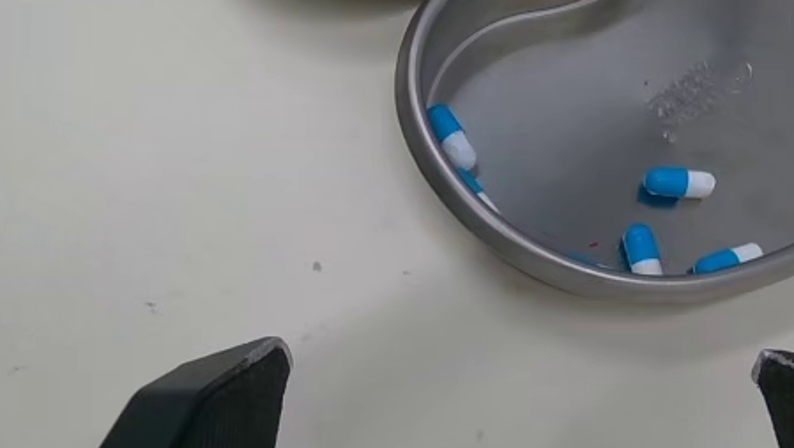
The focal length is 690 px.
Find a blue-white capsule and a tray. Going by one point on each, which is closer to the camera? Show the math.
Blue-white capsule: pixel (451, 139), depth: about 17.7 cm
Tray: pixel (727, 32), depth: about 21.1 cm
Depths: 17.7 < 21.1
Closer: blue-white capsule
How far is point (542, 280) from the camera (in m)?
0.168
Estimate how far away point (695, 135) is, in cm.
19.9
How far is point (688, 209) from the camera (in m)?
0.190
